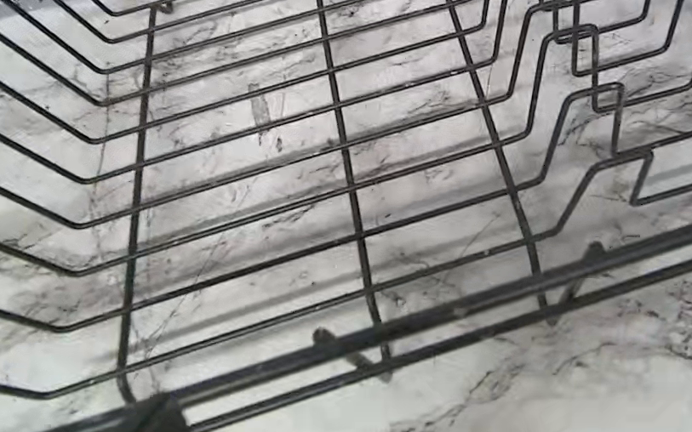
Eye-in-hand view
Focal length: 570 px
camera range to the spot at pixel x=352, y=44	15 inches.
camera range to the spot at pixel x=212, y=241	13 inches.
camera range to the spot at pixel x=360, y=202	12 inches.
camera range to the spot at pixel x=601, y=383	10 inches.
